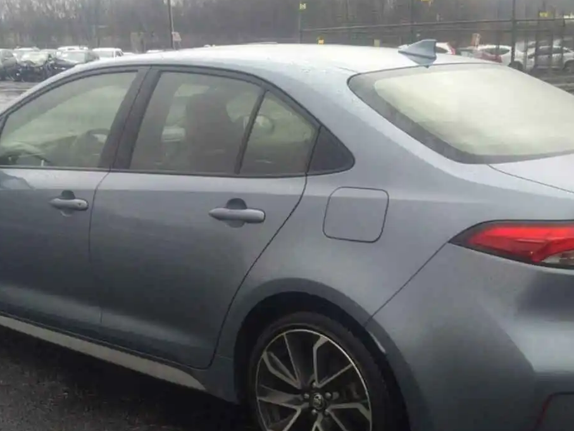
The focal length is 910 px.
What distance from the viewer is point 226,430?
4123 mm

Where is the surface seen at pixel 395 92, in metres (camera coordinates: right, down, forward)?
(0.43, -0.48, 3.66)

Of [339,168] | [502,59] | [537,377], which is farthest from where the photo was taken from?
[502,59]

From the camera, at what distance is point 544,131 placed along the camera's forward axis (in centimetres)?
363

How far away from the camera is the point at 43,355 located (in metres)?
5.17

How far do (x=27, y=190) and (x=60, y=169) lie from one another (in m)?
0.22

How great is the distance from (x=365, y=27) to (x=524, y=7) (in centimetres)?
1131

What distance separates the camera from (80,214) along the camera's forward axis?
4264 mm

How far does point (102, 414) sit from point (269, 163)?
1553 mm

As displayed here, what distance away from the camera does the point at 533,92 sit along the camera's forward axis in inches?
163

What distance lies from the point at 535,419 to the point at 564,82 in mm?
28304

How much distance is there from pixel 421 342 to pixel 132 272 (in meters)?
1.50

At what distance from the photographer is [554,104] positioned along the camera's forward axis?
13.2 ft

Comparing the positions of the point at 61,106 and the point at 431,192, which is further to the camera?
the point at 61,106

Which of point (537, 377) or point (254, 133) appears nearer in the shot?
point (537, 377)

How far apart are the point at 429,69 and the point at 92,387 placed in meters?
2.31

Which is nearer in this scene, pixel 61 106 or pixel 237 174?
pixel 237 174

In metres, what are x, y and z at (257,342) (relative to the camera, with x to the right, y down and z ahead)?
(-0.12, 0.50, 3.58)

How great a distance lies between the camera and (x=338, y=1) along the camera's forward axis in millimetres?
43815

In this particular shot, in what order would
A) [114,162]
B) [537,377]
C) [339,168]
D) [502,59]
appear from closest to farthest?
[537,377] → [339,168] → [114,162] → [502,59]

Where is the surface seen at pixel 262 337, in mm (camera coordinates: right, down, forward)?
(-97, 479, 3550)

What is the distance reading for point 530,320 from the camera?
113 inches

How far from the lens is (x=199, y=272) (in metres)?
3.74
